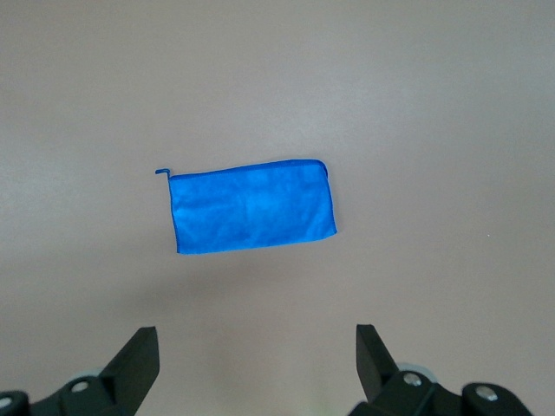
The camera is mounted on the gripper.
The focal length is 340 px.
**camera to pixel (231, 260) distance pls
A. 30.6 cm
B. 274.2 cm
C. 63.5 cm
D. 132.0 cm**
C. 63.5 cm

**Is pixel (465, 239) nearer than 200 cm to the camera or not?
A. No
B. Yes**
B. Yes

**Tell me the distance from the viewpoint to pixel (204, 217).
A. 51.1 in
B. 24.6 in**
B. 24.6 in

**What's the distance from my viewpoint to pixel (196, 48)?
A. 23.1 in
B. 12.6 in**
A. 23.1 in

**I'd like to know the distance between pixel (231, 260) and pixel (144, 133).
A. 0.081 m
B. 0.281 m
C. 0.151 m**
B. 0.281 m

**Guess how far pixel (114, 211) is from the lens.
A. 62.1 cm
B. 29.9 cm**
A. 62.1 cm

